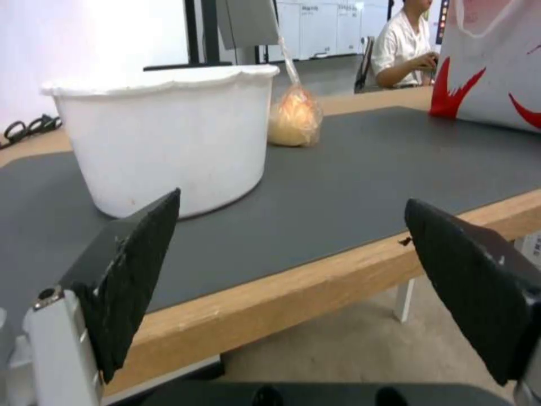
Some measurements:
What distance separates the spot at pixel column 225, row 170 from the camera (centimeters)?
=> 26.1
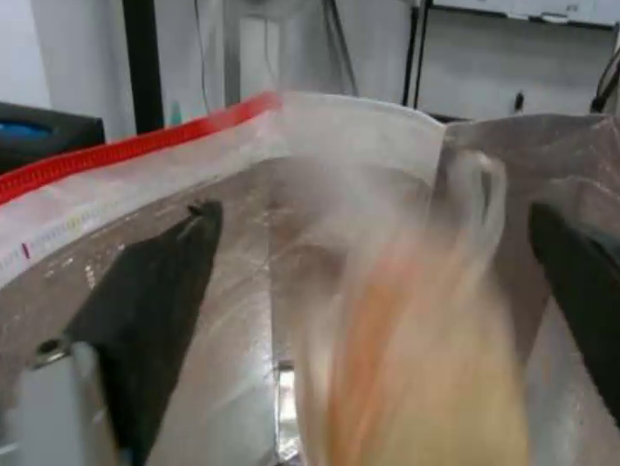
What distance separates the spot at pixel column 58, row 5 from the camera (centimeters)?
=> 71.8
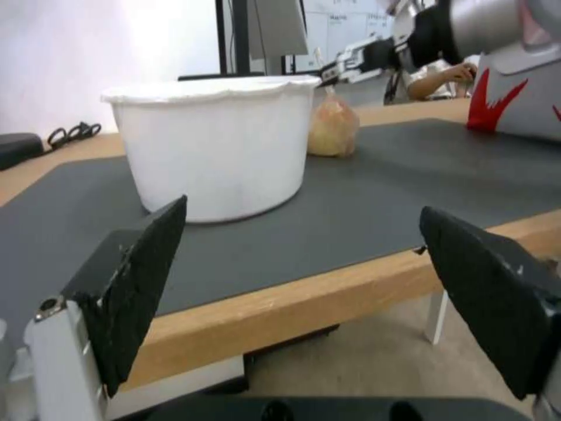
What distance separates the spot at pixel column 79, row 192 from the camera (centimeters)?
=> 35.9
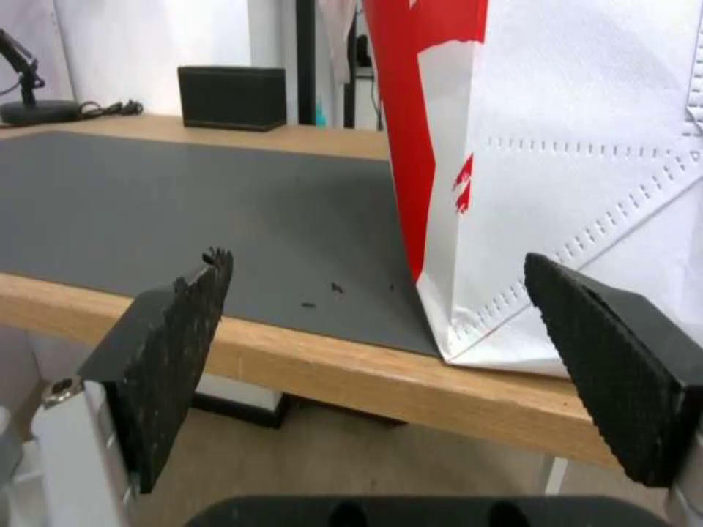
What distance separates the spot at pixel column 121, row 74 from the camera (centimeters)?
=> 93.5
